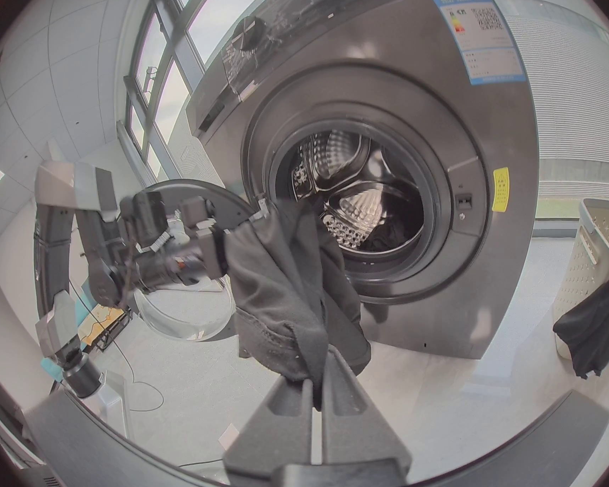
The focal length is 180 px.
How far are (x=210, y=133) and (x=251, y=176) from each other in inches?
5.56

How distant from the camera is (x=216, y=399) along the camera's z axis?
0.484 meters

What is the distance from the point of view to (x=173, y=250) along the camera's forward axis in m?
0.193

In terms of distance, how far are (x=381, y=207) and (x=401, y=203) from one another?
66 millimetres

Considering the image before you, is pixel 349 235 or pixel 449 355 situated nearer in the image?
pixel 449 355

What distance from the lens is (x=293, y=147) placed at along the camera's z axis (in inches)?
11.37

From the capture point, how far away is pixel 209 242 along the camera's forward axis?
180 millimetres

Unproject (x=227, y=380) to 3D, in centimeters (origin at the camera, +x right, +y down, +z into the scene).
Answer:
(-28.6, 49.6, 54.3)

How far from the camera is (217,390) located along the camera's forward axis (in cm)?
51.8

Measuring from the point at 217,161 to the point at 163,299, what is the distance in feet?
1.244

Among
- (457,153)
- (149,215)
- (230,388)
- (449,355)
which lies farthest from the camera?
(230,388)

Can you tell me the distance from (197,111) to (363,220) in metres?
0.565

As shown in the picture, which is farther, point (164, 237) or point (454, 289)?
point (454, 289)

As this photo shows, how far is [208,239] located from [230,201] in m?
0.226

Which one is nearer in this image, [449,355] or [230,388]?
[449,355]

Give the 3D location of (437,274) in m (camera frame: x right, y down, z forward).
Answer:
(0.228, 0.052, 0.267)

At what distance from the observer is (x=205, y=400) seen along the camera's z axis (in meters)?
0.492

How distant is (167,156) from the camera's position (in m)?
1.897

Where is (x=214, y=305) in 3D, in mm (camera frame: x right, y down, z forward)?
(-230, 156, 429)

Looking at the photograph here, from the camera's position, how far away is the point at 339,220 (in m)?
0.653

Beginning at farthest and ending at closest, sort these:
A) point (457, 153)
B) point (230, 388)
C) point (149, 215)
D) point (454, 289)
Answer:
1. point (230, 388)
2. point (454, 289)
3. point (149, 215)
4. point (457, 153)

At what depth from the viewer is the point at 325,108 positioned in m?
0.214

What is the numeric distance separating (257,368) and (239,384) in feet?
0.276
